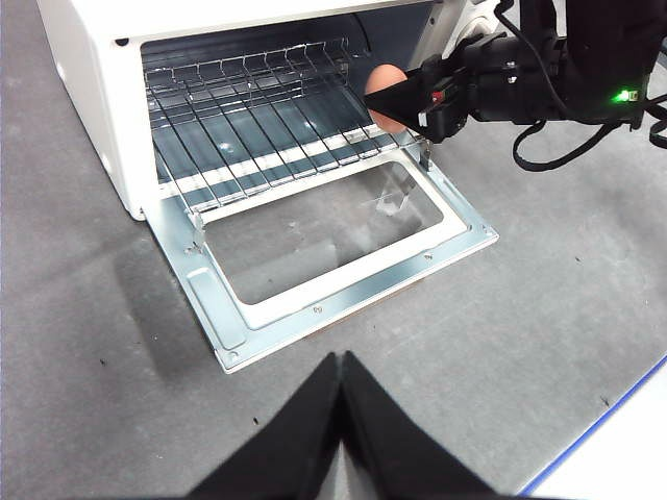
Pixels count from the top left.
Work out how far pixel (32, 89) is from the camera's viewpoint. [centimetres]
~48.6 cm
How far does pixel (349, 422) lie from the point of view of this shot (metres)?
~0.100 m
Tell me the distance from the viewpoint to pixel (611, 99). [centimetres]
~30.8 cm
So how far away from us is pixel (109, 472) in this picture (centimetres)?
~32.2 cm
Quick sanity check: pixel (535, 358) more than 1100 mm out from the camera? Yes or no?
no
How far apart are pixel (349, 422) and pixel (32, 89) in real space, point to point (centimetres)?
~54.0 cm
